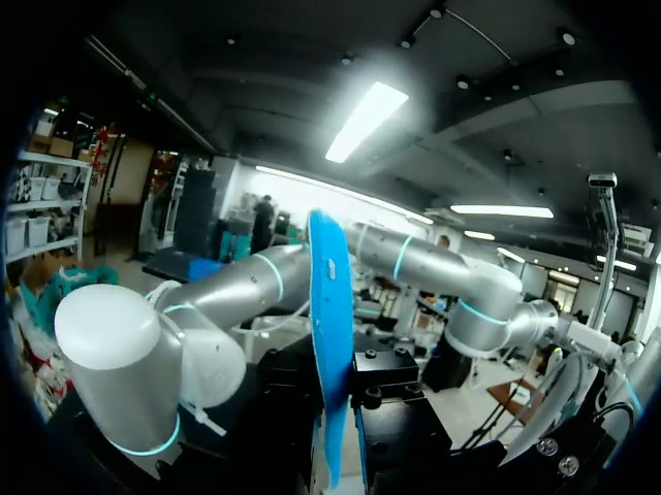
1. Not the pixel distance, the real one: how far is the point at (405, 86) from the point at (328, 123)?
~1.66 m
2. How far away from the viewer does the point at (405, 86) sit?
It's 1.85 m away.
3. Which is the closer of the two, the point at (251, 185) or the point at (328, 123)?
The point at (328, 123) is closer.
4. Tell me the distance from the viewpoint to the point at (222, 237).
Its depth is about 1.75 m.
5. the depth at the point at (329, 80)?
The point at (329, 80) sits about 1.98 m away.
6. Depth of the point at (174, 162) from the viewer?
Maybe 2.79 m.
